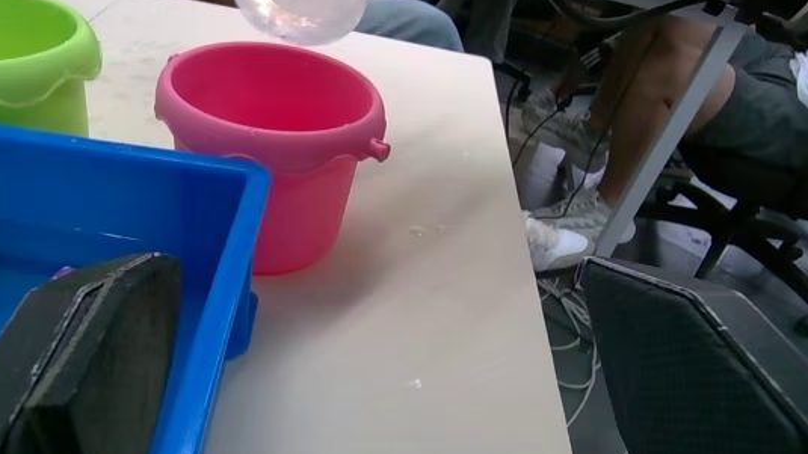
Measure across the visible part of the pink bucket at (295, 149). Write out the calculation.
Physical size ≈ 12.2 cm
Opposite edges: (228, 44), (340, 219)
Size in pixels = √((340 - 228)² + (219 - 44)²) = 208 px
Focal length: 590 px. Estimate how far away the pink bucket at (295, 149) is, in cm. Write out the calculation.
Distance from the camera = focal length · physical size / size in pixels = 590 · 12.2 / 208 = 34.6 cm
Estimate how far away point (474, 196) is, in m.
0.436
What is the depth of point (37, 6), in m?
0.334
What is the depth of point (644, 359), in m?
0.080
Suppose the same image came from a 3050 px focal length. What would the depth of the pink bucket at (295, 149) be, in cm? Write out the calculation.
Distance from the camera = focal length · physical size / size in pixels = 3050 · 12.2 / 208 = 178.9 cm
